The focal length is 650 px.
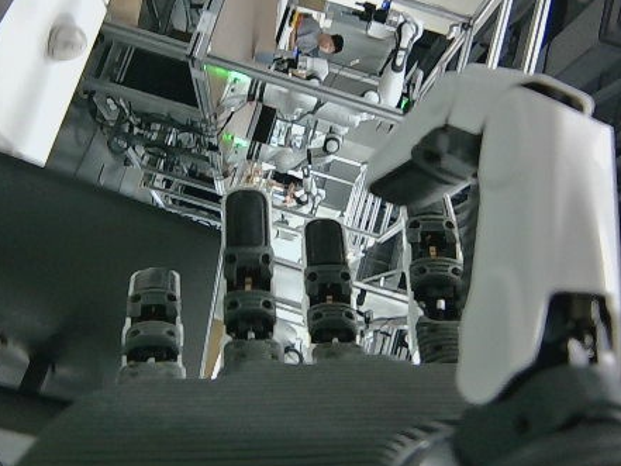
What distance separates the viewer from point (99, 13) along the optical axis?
46.78 inches

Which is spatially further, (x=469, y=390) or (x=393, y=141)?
(x=393, y=141)

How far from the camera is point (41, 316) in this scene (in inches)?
23.54

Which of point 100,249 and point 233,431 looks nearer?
point 233,431

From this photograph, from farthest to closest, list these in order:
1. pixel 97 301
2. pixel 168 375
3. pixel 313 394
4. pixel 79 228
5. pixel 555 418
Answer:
1. pixel 97 301
2. pixel 79 228
3. pixel 168 375
4. pixel 313 394
5. pixel 555 418

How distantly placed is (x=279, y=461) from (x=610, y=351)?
0.049 m

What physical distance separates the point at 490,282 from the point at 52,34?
1072mm

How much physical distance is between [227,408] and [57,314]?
531 millimetres

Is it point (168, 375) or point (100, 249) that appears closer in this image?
point (168, 375)

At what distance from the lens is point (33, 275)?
54.7 cm

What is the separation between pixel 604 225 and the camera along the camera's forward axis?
99 mm

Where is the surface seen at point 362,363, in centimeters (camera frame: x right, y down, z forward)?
(1.0, 2.5, 12.8)

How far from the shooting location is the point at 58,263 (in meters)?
0.524

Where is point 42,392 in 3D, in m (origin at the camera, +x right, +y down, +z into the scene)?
(-0.260, 0.155, 0.636)

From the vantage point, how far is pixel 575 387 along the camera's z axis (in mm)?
86

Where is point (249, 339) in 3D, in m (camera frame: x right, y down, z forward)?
(-0.019, 0.034, 0.207)

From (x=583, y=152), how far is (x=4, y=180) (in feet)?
1.483

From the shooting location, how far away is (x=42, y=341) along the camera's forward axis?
2.086 ft

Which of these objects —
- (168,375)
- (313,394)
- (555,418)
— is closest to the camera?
(555,418)

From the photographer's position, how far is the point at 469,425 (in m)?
0.093

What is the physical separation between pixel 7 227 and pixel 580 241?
0.494 m

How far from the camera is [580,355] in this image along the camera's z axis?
0.092 m

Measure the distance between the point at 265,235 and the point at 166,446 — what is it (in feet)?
0.427
